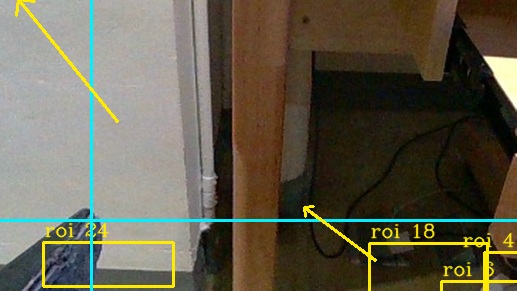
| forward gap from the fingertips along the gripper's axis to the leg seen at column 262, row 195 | 0.282 meters |
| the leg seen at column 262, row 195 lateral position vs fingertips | left: 0.017 meters |
